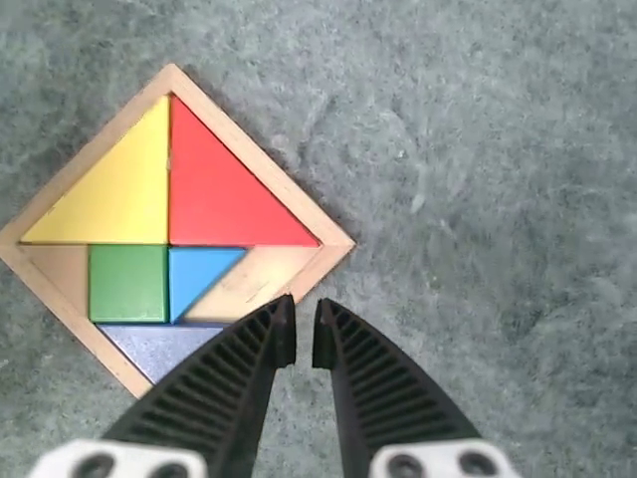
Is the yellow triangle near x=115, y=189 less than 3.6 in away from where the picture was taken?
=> No.
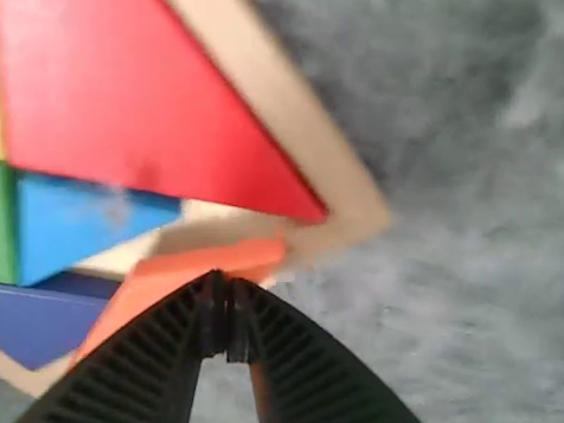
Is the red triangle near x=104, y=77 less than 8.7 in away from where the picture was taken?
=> Yes.
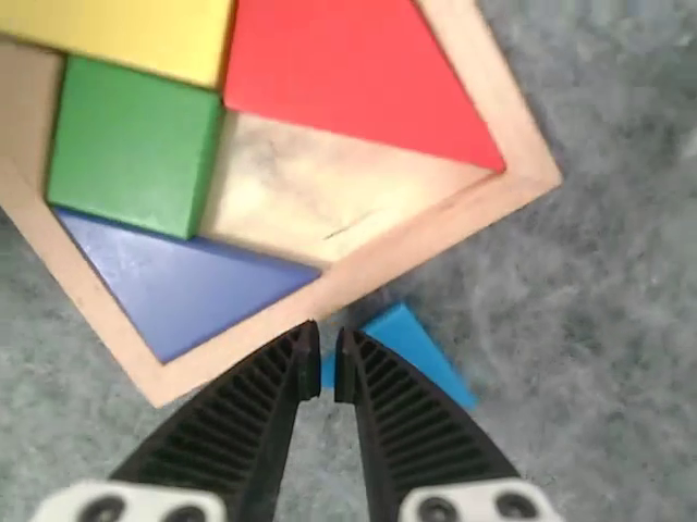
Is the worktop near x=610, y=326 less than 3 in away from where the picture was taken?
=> No.
